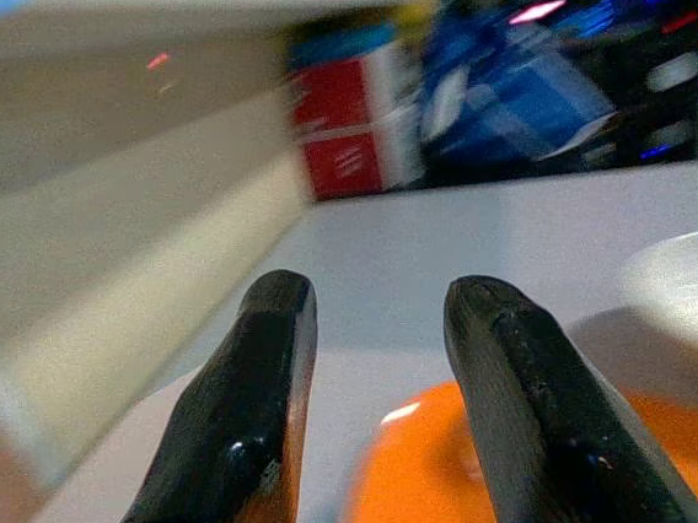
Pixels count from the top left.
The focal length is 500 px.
Looking at the point at (x=548, y=399) and the bowl @ (x=686, y=278), what sits nearer the lens is the point at (x=548, y=399).
The range offset of the point at (x=87, y=386) beyond the point at (x=375, y=494) is 15.2 cm.
The plate @ (x=379, y=505) sits 26.2 cm from the camera.
For the point at (x=527, y=357) versus the point at (x=44, y=437), closer to the camera is the point at (x=527, y=357).
In camera coordinates, the point at (x=161, y=252) has a depth of 51.2 cm.
